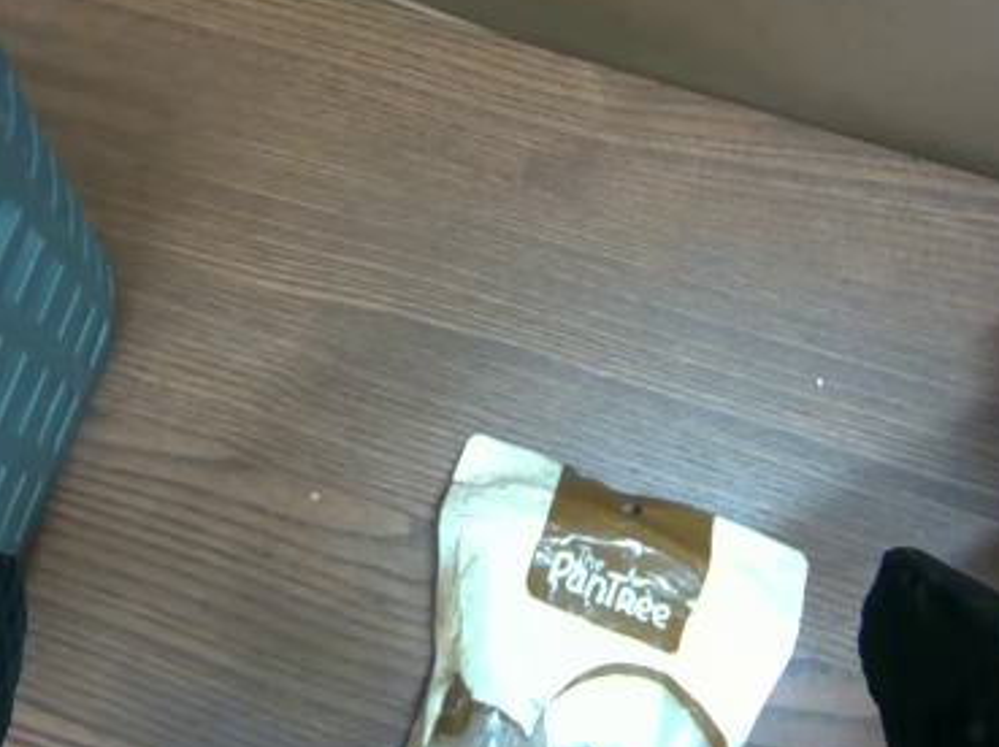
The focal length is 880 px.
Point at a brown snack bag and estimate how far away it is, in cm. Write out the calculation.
Pixel: (621, 602)
Endpoints: (440, 597), (790, 649)
Size in pixels = √((790 - 440)² + (649 - 597)²) = 354 px
True size ≈ 14.7 cm
Distance = focal length × true size / size in pixels = 880 × 14.7 / 354 = 36.5 cm
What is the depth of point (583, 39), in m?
0.493
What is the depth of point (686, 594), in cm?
36.0
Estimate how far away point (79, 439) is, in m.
0.401
